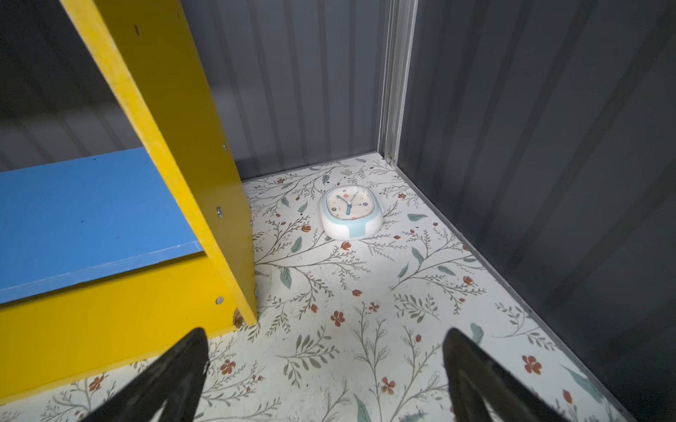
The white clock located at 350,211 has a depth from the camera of 37.2 cm.
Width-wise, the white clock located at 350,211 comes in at 9.1 cm.
